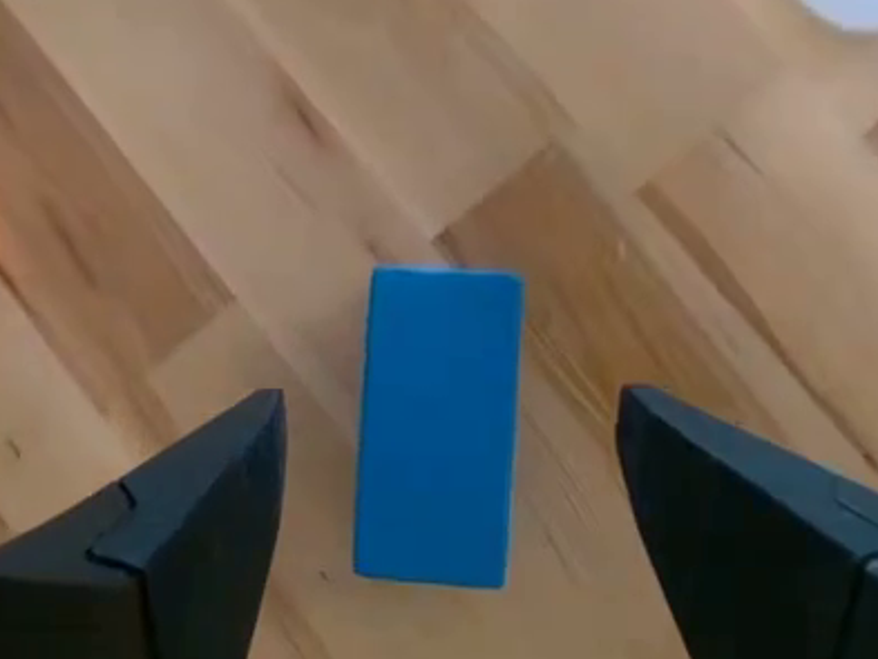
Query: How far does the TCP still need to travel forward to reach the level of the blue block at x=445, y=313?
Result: 0.035 metres
